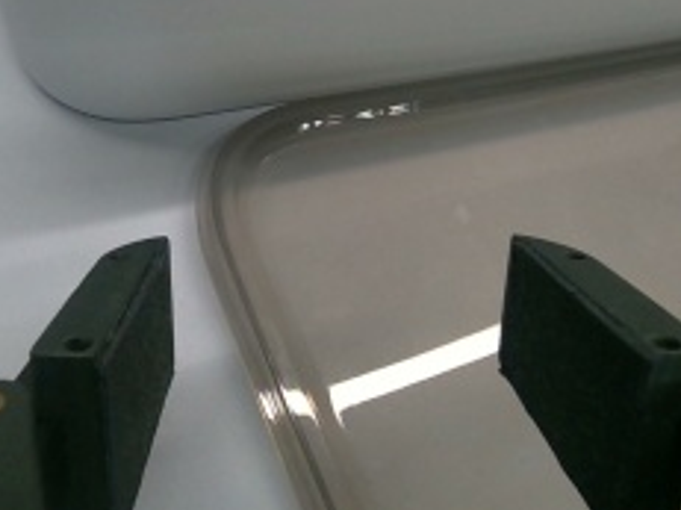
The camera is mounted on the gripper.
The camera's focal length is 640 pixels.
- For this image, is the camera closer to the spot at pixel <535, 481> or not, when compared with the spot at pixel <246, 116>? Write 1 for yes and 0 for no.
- 1
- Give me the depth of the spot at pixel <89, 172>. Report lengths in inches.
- That's 5.6 inches.
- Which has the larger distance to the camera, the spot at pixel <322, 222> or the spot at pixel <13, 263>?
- Probably the spot at pixel <322, 222>.
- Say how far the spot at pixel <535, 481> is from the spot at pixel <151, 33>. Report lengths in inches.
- I get 4.7 inches.
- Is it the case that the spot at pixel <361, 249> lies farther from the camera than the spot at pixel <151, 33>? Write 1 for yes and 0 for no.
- 1
